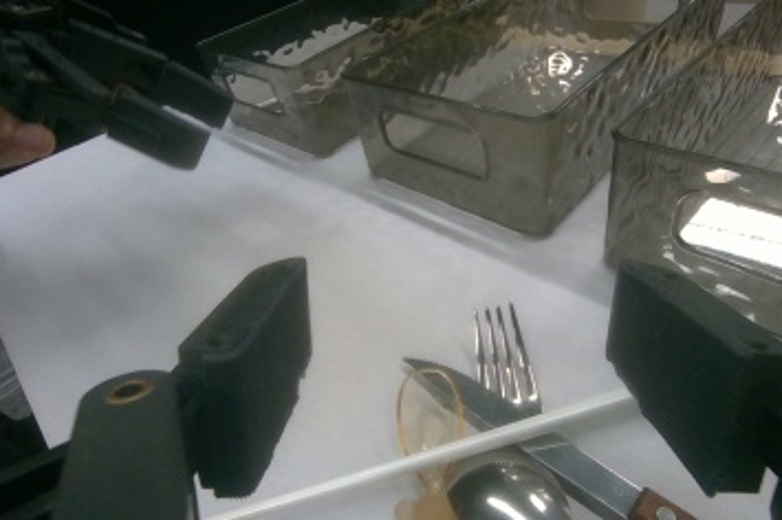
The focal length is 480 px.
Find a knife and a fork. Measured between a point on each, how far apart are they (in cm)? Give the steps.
Knife: pixel (593, 483), depth ≈ 16.8 cm
Fork: pixel (503, 358), depth ≈ 22.0 cm
Difference in the image plane ≈ 4.0 cm
Depth difference = 22.0 − 16.8 = 5.2 cm
Straight-line distance = √(difference in the image plane² + depth difference²) = √(4.0² + 5.2²) = 6.6 cm
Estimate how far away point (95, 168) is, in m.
0.448
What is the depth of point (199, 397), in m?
0.065
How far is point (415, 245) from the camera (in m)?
0.290
